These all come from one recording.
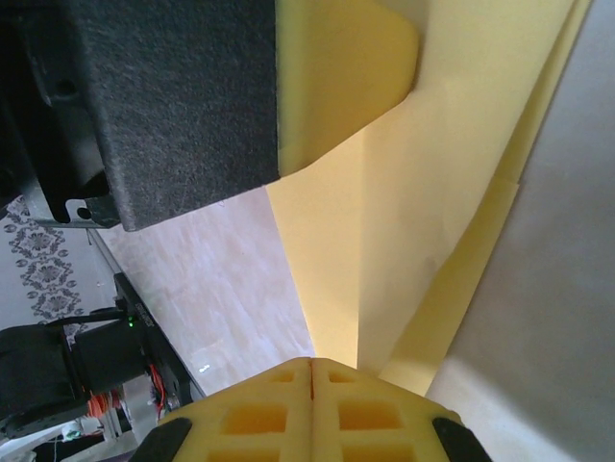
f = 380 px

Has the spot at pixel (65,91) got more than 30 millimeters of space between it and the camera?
yes
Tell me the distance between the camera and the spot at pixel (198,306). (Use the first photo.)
Maybe 251 millimeters.
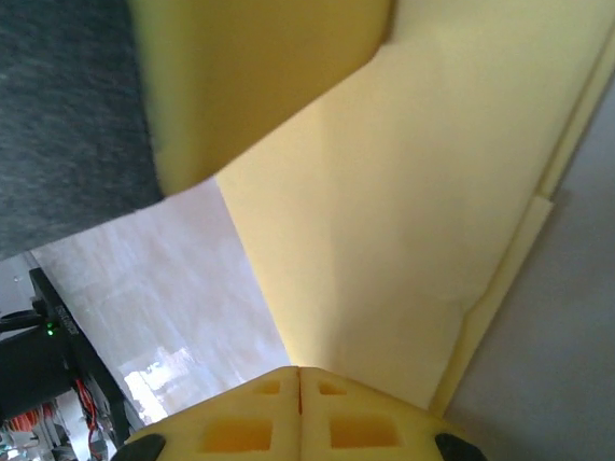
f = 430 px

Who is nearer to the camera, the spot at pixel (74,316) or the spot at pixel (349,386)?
The spot at pixel (349,386) is closer to the camera.
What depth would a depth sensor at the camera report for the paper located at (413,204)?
The paper located at (413,204) sits about 68 millimeters away.
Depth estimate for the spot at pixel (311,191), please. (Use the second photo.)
Roughly 85 millimeters.
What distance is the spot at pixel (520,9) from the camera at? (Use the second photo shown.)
Close to 49 millimeters.
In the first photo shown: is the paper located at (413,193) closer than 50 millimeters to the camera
no
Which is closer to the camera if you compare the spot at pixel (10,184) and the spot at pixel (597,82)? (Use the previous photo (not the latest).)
Pretty sure it's the spot at pixel (597,82).
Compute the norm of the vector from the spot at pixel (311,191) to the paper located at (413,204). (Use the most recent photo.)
The distance is about 24 millimeters.
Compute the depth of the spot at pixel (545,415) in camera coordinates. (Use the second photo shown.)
63 millimeters.
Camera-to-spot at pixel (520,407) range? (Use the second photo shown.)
65 millimeters from the camera.
